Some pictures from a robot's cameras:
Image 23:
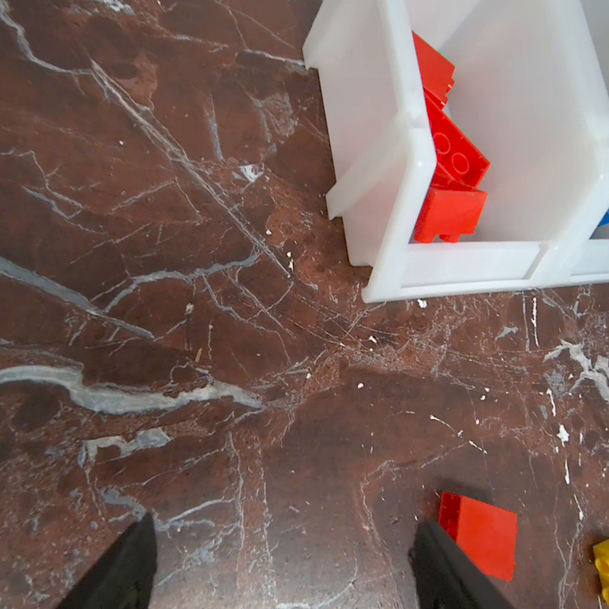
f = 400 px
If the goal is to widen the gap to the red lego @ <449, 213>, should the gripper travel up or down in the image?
down
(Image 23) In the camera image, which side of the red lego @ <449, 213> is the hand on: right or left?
left
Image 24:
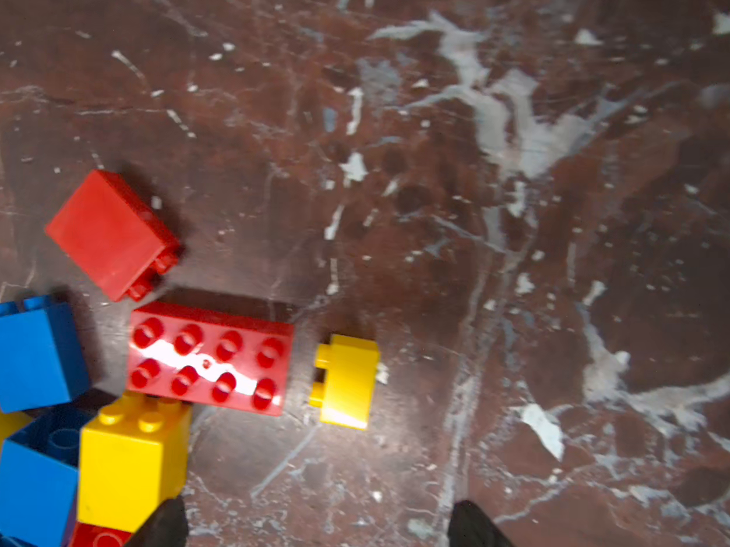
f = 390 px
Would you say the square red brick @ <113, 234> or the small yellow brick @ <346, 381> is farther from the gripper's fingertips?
square red brick
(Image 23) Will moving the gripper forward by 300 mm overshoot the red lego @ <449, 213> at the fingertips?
yes
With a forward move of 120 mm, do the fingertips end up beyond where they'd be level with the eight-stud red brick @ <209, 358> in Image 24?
yes
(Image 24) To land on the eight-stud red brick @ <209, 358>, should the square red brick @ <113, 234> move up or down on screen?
down
